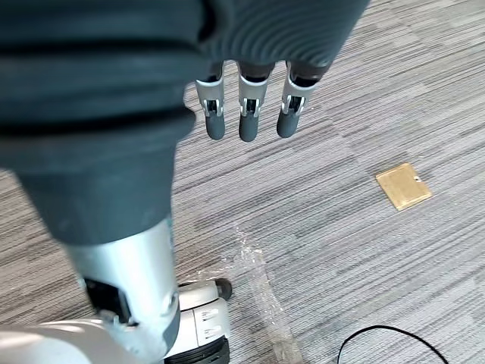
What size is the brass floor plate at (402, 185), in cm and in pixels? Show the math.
True size ≈ 12.5 cm
Endpoints: (391, 169), (415, 203)
Apparent size = √((415 - 391)² + (203 - 169)²) = 42 px
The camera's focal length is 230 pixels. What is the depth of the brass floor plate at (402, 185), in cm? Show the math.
Distance = focal length × true size / apparent size = 230 × 12.5 / 42 = 68.5 cm
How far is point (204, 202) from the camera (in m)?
0.734
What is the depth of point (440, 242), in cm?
66.0
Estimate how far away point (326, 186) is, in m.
0.727
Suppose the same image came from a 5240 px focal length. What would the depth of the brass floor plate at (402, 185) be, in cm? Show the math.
Distance = focal length × true size / apparent size = 5240 × 12.5 / 42 = 1559.5 cm
